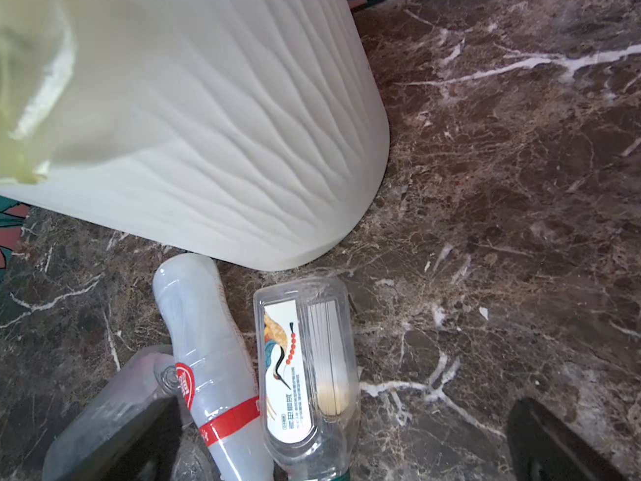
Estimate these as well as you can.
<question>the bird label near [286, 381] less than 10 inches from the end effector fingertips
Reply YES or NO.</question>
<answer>YES</answer>
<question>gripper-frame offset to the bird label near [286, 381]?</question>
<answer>left: 1.4 inches, down: 3.3 inches, forward: 3.2 inches</answer>
